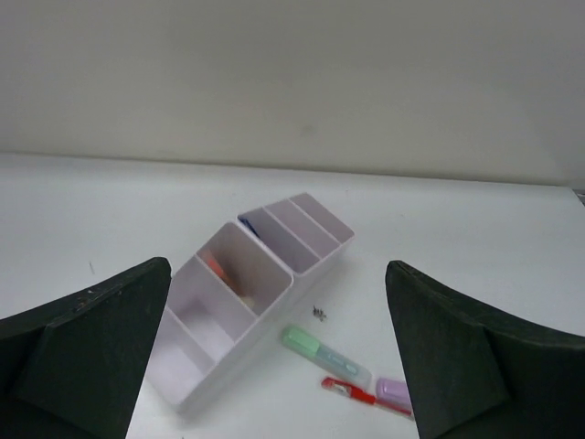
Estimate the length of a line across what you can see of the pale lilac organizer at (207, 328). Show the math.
Physical span ~ 29.6 cm
Edges: (147, 378), (318, 203)
Span in pixels = sqrt((318 - 147)**2 + (378 - 203)**2) = 245 px
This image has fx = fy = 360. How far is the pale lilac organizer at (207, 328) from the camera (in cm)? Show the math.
Depth = focal length * physical span / span in pixels = 360 * 29.6 / 245 = 43.5 cm
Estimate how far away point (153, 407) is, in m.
0.37
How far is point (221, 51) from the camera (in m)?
0.43
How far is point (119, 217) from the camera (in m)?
0.50
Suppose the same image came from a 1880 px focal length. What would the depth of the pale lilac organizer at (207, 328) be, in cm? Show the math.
Depth = focal length * physical span / span in pixels = 1880 * 29.6 / 245 = 227.1 cm
